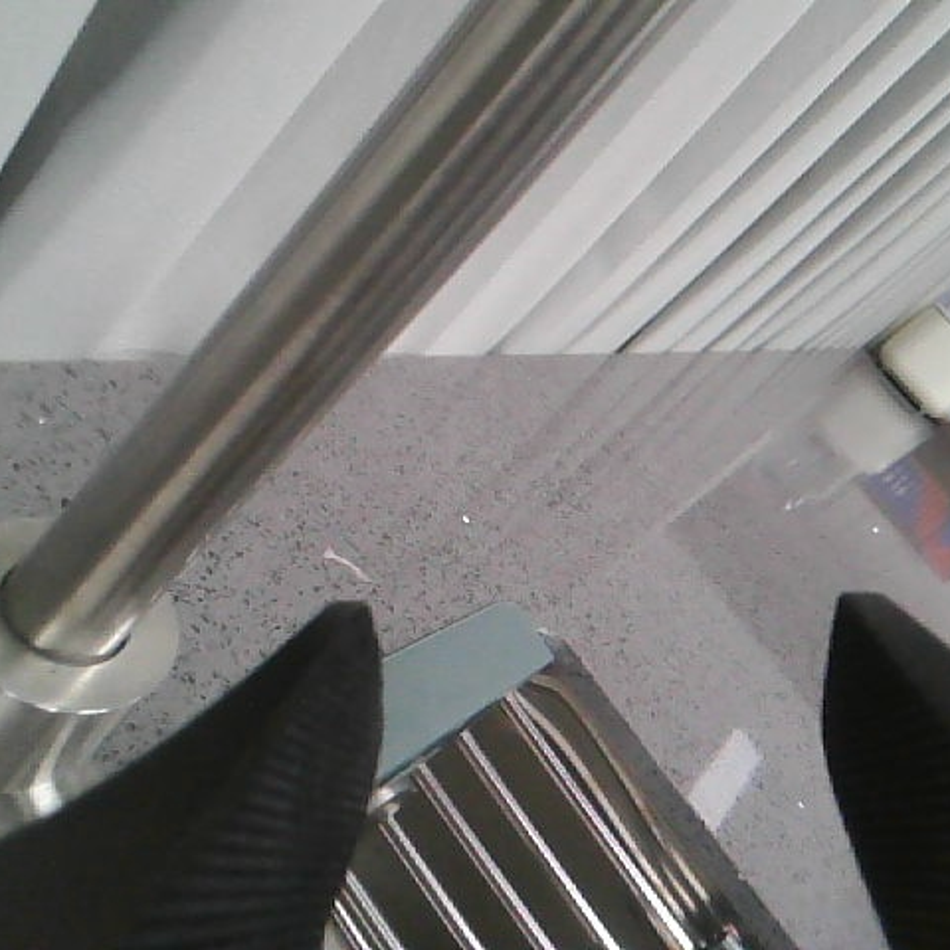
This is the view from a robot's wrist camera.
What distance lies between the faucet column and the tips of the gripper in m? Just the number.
0.068
